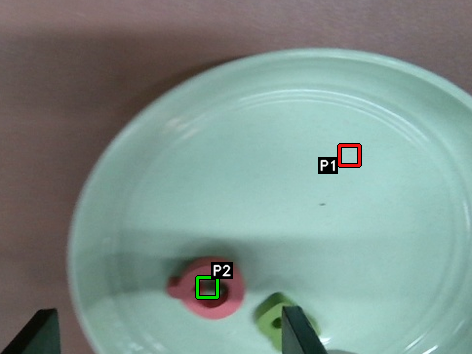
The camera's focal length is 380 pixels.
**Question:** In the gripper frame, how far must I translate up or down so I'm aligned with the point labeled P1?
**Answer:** Up: 6.8 centimetres

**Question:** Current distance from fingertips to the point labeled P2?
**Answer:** 3.0 centimetres

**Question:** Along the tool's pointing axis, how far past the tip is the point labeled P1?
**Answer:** 0.6 centimetres

